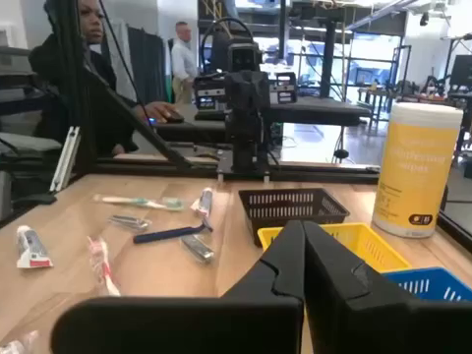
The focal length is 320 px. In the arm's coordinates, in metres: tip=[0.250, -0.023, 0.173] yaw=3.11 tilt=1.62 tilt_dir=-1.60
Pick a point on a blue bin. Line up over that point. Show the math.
Blue bin: at (430, 283)
Spot straight below the gripper: below the image
Offset right in the image ≈ 0.168 m
Offset up in the image ≈ 0.195 m
Image right, in the arm's axes = (cos(yaw), sin(yaw)) = (cos(3.11), sin(3.11)) = (-1.000, 0.032)
Image up, in the arm's axes = (-sin(yaw), cos(yaw)) = (-0.032, -1.000)
Move = offset right · image right + offset up · image up = 0.168 · (-1.000, 0.032) + 0.195 · (-0.032, -1.000) = (-0.174, -0.190) m
Goal = tip + move = (0.250, -0.023) + (-0.174, -0.190) = (0.076, -0.213) m
Distance to move = √((-0.174)² + (-0.190)²) = 0.258 m
Lined up before the move (within 0.02 m)? 0.258 ≥ 0.02, so no
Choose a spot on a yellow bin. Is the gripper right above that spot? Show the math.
Yellow bin: at (355, 235)
Spot straight below the gripper: below the image
Offset right in the image ≈ 0.113 m
Offset up in the image ≈ 0.307 m
Image right, in the arm's axes = (cos(yaw), sin(yaw)) = (cos(3.11), sin(3.11)) = (-1.000, 0.032)
Image up, in the arm's axes = (-sin(yaw), cos(yaw)) = (-0.032, -1.000)
Move = offset right · image right + offset up · image up = 0.113 · (-1.000, 0.032) + 0.307 · (-0.032, -1.000) = (-0.123, -0.303) m
Goal = tip + move = (0.250, -0.023) + (-0.123, -0.303) = (0.127, -0.326) m
Distance to move = √((-0.123)² + (-0.303)²) = 0.327 m
Lined up (within 0.02 m)? 0.327 ≥ 0.02, so no
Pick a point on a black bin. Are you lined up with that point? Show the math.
Black bin: at (274, 206)
Spot straight below the gripper: below the image
Offset right in the image ≈ 0.000 m
Offset up in the image ≈ 0.407 m
Image right, in the arm's axes = (cos(yaw), sin(yaw)) = (cos(3.11), sin(3.11)) = (-1.000, 0.032)
Image up, in the arm's axes = (-sin(yaw), cos(yaw)) = (-0.032, -1.000)
Move = offset right · image right + offset up · image up = 0.000 · (-1.000, 0.032) + 0.407 · (-0.032, -1.000) = (-0.013, -0.407) m
Goal = tip + move = (0.250, -0.023) + (-0.013, -0.407) = (0.237, -0.430) m
Distance to move = √((-0.013)² + (-0.407)²) = 0.407 m
Lined up (within 0.02 m)? 0.407 ≥ 0.02, so no
